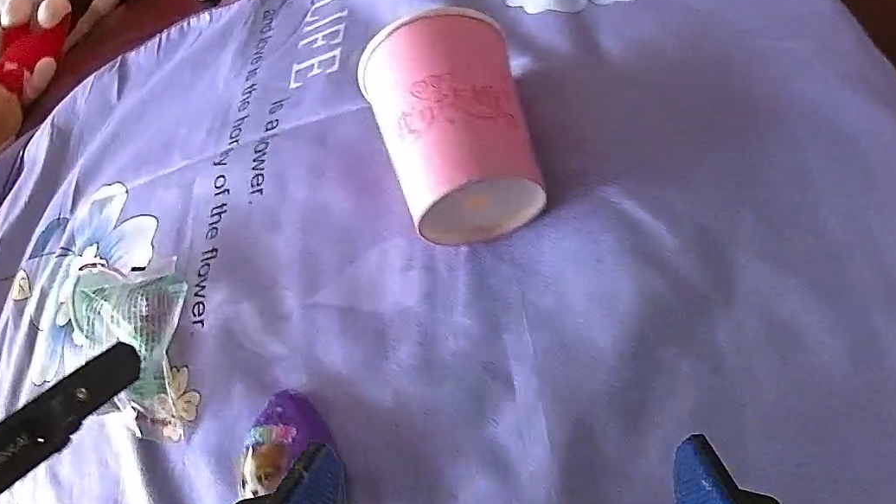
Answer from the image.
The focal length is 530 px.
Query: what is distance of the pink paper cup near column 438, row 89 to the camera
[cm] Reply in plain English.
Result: From the viewpoint of this photo, the pink paper cup near column 438, row 89 is 19.3 cm away.
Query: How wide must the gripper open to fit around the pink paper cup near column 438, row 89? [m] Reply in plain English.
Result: Width-wise, the pink paper cup near column 438, row 89 comes in at 0.056 m.
